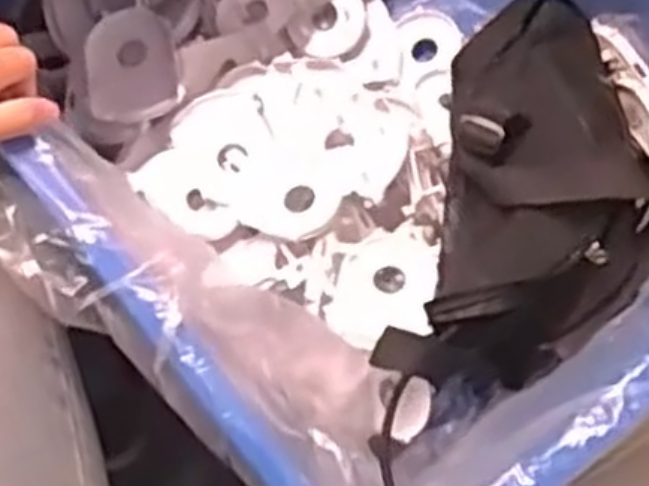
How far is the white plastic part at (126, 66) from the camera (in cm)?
76.9
